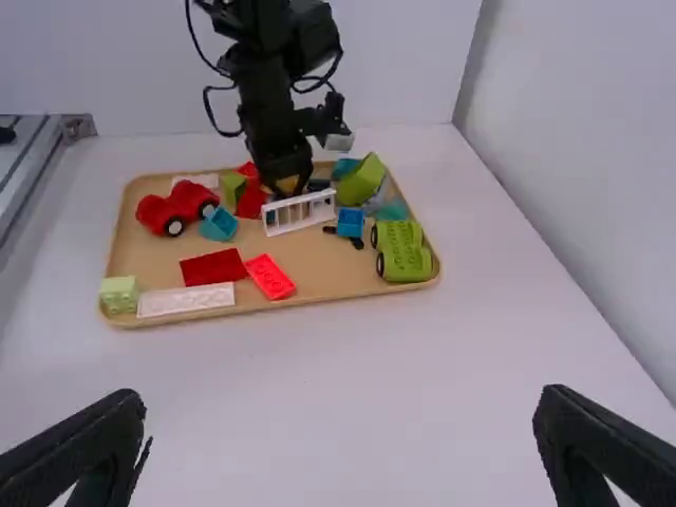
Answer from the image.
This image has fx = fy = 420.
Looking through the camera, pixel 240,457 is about 34 cm away.
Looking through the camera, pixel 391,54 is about 68 cm away.
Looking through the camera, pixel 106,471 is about 8 cm away.
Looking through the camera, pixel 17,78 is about 60 cm away.
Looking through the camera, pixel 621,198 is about 46 cm away.
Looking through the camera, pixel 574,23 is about 51 cm away.
